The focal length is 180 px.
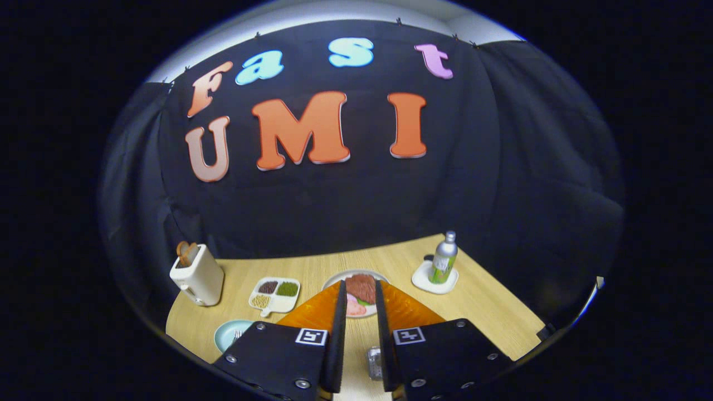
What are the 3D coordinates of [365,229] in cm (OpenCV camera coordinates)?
(2.3, 11.4, 80.8)

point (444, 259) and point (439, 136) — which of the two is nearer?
point (444, 259)

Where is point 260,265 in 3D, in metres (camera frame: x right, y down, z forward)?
(-0.413, 0.278, 0.641)

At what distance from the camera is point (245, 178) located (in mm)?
640

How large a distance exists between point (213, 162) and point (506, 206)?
4.664 feet

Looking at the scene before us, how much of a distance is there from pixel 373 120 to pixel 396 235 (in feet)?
1.94

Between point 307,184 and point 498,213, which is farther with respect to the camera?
point 498,213

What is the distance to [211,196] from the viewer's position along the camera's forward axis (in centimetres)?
65.3

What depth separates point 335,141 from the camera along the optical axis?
62.4 cm

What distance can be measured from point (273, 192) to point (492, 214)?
110.9cm

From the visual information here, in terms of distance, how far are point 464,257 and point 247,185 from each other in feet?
3.08

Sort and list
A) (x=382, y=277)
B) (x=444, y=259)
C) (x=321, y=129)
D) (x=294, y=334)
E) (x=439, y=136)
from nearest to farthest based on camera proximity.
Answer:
(x=294, y=334) → (x=444, y=259) → (x=382, y=277) → (x=321, y=129) → (x=439, y=136)

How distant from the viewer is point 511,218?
68.9 centimetres

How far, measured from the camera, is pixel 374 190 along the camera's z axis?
732 mm

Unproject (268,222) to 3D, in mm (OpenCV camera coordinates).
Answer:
(-413, 77, 742)

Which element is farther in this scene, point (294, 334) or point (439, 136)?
point (439, 136)

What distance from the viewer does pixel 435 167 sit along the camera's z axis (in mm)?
719

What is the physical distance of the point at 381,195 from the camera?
0.74m

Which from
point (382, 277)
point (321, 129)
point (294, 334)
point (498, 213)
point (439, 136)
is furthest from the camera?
point (498, 213)

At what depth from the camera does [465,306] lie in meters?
0.38

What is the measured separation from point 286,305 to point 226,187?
0.61 meters

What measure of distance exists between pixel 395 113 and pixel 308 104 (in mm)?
327

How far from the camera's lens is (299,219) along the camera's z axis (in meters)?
0.75
